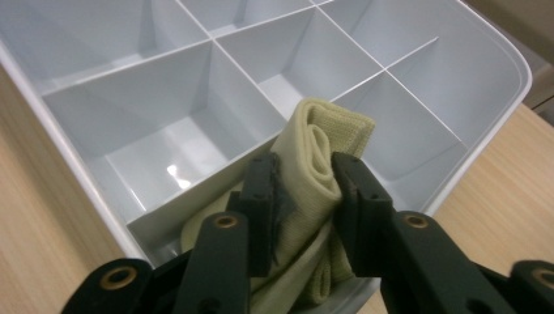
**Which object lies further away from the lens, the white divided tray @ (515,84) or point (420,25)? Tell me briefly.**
Point (420,25) is further.

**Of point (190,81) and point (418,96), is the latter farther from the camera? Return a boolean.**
true

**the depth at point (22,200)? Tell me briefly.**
Estimated at 0.137 meters.

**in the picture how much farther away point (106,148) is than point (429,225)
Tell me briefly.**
It's 0.088 meters farther away.

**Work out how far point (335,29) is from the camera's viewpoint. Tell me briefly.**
It's about 0.181 meters away.

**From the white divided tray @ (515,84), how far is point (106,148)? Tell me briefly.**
I get 0.238 meters.

